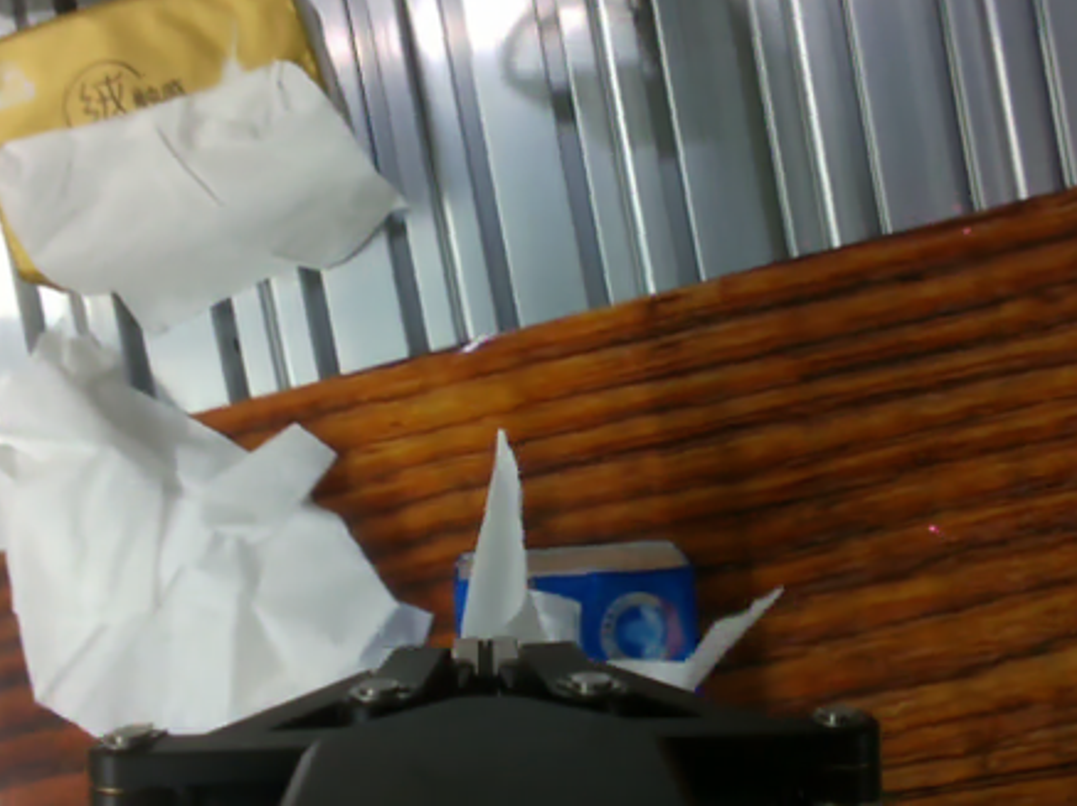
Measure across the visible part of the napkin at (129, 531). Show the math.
True size: about 14.4 cm
Edge pixels: (10, 578), (331, 452)
Size in pixels = sqrt((331 - 10)^2 + (578 - 452)^2) = 345 px
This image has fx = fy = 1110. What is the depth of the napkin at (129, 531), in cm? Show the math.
Depth = focal length * true size / size in pixels = 1110 * 14.4 / 345 = 46.3 cm
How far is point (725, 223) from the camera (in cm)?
46.9
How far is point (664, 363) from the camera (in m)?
0.470
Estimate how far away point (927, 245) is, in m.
0.466
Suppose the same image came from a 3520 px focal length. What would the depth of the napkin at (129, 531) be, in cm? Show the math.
Depth = focal length * true size / size in pixels = 3520 * 14.4 / 345 = 146.9 cm
